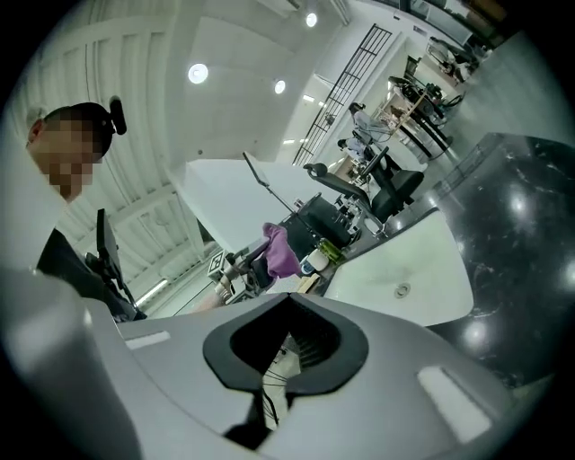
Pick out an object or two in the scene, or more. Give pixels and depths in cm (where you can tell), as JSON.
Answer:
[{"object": "cloth", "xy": [280, 250]}, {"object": "sink", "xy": [412, 261], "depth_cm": 23.4}]

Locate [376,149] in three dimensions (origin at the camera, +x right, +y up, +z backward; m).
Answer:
(1.214, 1.042, -1.532)

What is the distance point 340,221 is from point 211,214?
182.1cm

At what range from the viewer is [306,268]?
2.409 ft

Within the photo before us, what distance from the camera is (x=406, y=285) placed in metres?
0.206

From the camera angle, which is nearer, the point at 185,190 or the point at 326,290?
the point at 326,290

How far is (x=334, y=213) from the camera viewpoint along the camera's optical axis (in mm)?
2180

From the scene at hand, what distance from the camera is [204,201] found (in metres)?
1.171

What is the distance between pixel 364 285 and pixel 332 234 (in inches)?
68.91

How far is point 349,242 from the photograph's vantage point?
195.3cm

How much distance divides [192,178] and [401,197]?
6.179ft

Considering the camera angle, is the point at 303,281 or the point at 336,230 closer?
the point at 303,281

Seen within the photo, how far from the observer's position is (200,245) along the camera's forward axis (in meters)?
2.935

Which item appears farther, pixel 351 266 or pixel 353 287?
pixel 351 266

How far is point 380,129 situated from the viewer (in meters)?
1.438

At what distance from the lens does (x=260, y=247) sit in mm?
295

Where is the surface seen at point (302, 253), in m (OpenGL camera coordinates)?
(0.153, -0.313, -1.473)

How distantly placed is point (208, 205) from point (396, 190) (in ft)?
5.034
